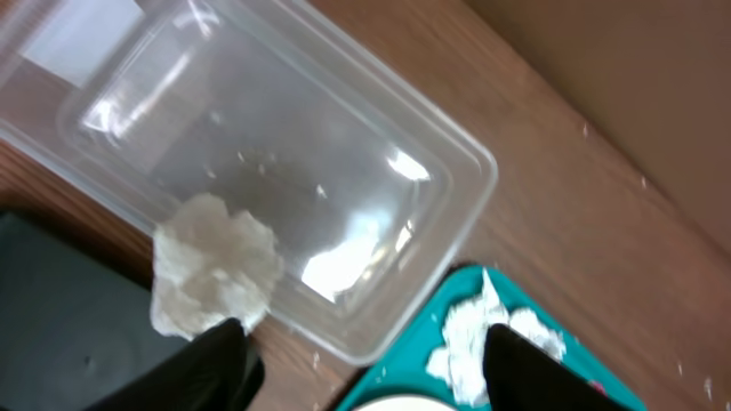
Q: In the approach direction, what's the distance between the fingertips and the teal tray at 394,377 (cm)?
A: 18.6 cm
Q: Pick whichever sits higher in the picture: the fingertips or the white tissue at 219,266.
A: the white tissue at 219,266
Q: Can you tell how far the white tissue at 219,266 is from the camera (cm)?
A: 24.0 cm
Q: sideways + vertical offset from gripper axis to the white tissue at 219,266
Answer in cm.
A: left: 9.5 cm and down: 6.8 cm
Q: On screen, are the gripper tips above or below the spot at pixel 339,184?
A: below
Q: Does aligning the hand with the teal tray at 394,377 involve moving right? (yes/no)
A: yes
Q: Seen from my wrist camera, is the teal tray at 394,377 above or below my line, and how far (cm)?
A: down: 24.3 cm
